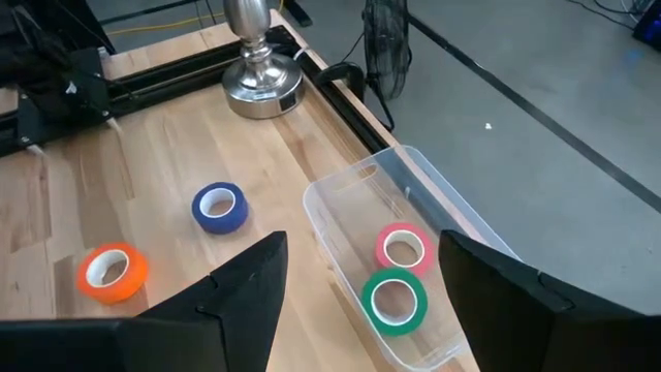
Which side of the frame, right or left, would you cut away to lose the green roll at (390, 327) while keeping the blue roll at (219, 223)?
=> right
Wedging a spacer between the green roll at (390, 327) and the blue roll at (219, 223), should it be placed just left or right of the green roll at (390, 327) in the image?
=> left
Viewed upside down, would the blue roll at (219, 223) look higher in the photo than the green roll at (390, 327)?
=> no
